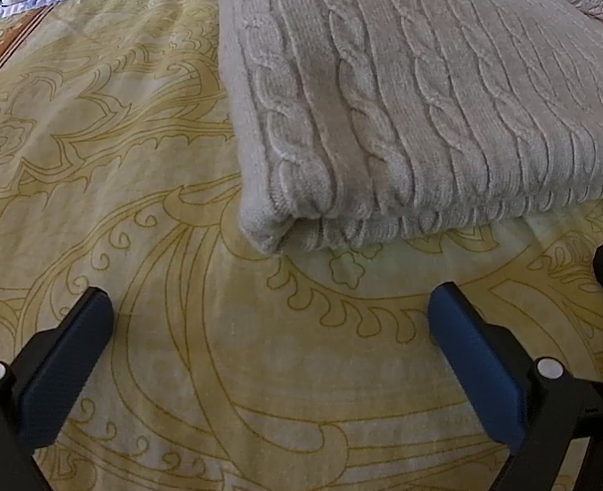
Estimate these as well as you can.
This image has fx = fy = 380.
Q: How far into the scene is point (103, 119), counting from the camera?
A: 15.6 cm
Q: Estimate the distance from the camera to point (306, 256).
A: 12.6 cm
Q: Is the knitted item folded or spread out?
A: Folded
Q: Depth of point (255, 316) from the viewer?
A: 11.4 cm
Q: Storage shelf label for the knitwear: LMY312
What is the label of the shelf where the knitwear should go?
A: LMY312
Q: Depth to the yellow patterned bedspread near (127, 155), please.
A: 14.4 cm
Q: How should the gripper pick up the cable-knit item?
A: Pinch its thick edge gently and lift slowly so the knit doesn't snag or come undone.
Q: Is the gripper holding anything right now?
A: No, its jaws are open and nothing is between them except the cloth in the background.
